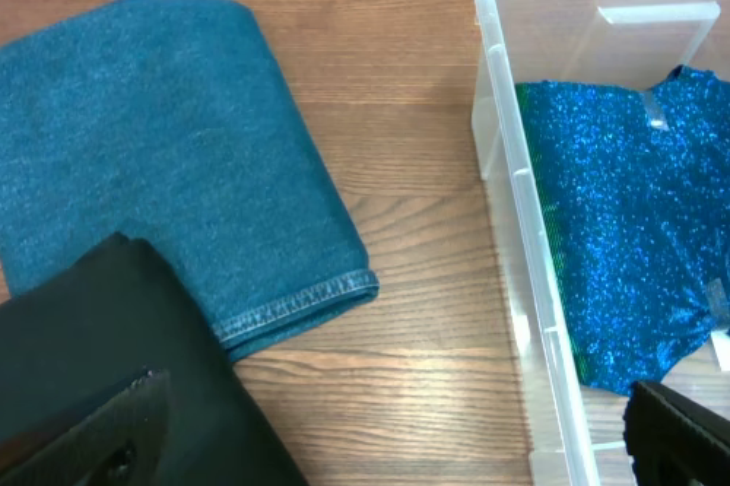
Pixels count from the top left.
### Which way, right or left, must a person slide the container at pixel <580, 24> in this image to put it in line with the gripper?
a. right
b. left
b. left

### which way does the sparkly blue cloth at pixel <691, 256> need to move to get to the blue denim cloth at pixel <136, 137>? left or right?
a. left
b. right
a. left

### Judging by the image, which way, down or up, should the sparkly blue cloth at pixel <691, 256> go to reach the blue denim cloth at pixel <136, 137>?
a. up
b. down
a. up

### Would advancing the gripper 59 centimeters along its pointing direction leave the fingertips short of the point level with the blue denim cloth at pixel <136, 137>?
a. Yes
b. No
b. No

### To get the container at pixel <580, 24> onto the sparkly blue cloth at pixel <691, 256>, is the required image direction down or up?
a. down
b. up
a. down

